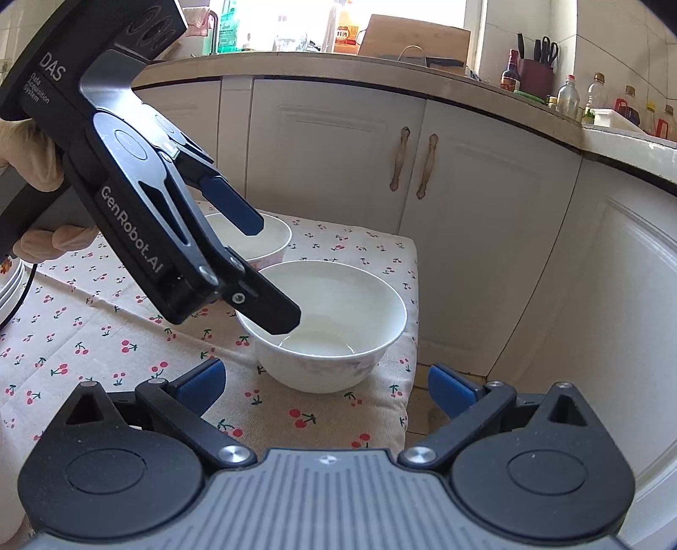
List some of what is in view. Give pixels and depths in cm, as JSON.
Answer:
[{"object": "cherry-print tablecloth", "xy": [105, 338], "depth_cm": 21.7}, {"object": "counter", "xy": [295, 63], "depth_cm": 50.8}]

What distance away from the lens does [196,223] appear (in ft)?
0.337

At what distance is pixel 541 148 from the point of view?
1.649 feet

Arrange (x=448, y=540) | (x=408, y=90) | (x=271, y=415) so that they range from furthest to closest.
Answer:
(x=408, y=90), (x=271, y=415), (x=448, y=540)

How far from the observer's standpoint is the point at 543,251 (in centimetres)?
61.6

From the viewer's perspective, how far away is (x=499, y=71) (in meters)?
0.759

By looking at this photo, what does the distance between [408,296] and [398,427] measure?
162 mm

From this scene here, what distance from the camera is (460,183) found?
60.0 centimetres

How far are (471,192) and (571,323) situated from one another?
1.137ft

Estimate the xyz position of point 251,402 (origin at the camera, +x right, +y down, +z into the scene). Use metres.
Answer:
(-0.049, 0.073, 0.193)

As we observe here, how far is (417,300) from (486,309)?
1.714ft

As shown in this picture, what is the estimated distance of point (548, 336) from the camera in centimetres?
56.9

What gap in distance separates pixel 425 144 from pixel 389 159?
0.273ft

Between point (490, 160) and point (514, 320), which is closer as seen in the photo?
point (490, 160)

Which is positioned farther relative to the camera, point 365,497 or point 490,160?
point 490,160

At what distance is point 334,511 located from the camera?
0.041 meters

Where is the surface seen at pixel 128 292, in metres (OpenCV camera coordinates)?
(-0.201, 0.003, 0.273)

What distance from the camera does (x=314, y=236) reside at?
420 mm
